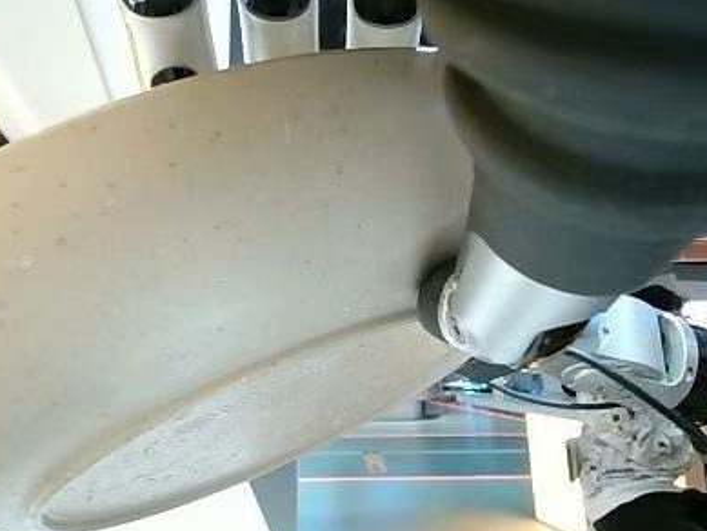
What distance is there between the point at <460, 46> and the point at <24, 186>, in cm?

6.6 centimetres

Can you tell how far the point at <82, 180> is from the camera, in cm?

8.4 centimetres

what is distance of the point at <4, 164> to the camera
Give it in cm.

8.4 centimetres

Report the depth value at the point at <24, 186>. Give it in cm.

8.4 centimetres

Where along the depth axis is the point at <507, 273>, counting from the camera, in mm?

89 millimetres

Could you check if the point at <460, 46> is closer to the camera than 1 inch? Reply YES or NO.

NO

